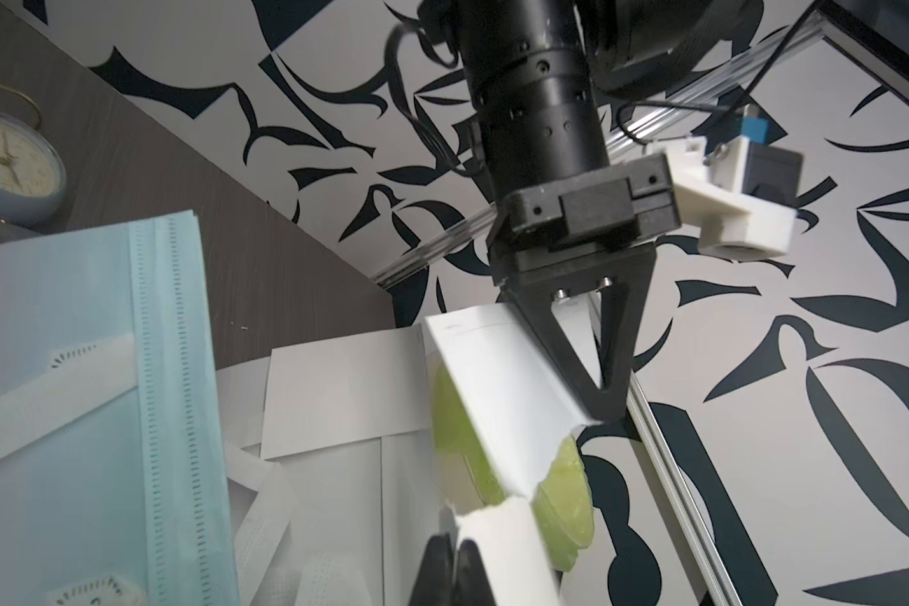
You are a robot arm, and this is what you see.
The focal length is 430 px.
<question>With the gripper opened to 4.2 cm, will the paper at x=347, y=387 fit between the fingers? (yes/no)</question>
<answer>No</answer>
